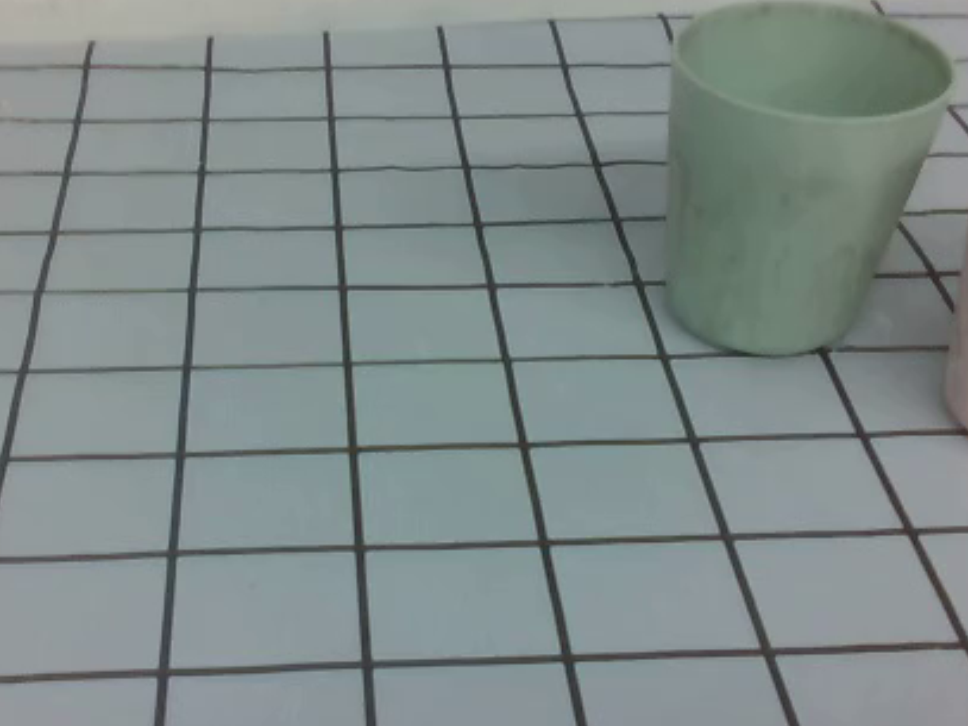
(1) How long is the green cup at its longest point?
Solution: 3.8 in.
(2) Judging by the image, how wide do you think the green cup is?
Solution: 2.4 in.
